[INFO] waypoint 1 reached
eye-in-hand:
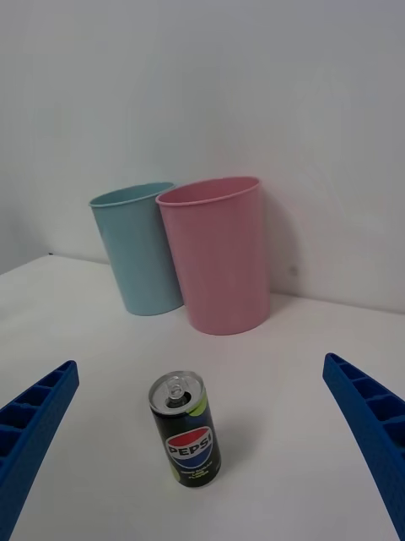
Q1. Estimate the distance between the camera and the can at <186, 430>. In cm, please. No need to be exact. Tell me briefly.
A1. It's about 29 cm away.

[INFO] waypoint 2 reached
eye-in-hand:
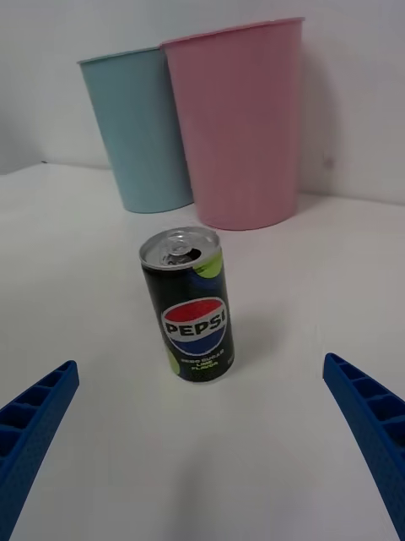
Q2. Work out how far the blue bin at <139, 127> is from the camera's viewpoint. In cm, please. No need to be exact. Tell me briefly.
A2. Close to 47 cm.

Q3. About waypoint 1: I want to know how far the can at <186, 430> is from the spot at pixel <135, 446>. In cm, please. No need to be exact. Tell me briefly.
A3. Around 12 cm, point to point.

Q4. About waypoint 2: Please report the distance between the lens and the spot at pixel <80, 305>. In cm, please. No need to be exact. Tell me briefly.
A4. Maybe 35 cm.

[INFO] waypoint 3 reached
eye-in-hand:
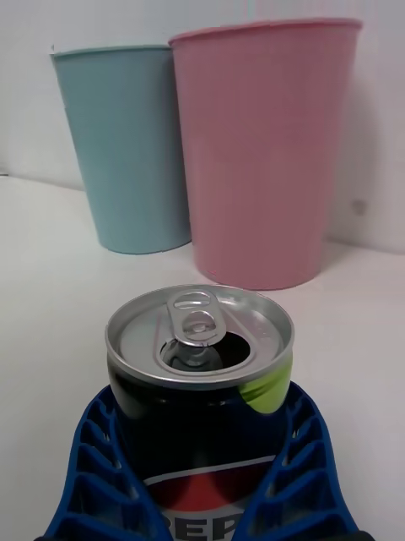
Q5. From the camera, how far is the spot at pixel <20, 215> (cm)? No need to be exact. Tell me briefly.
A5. Its depth is about 59 cm.

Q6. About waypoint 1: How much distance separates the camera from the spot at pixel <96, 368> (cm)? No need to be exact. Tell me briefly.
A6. It's roughly 52 cm from the lens.

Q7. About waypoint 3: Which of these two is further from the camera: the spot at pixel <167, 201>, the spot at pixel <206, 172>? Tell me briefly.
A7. I'd go with the spot at pixel <167, 201>.

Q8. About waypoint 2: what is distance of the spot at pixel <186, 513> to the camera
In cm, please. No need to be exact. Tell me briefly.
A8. About 17 cm from the camera.

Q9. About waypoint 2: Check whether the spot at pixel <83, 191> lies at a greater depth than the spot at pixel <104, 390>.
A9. yes

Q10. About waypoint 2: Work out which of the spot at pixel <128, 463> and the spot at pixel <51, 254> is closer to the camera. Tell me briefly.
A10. The spot at pixel <128, 463>, it seems.

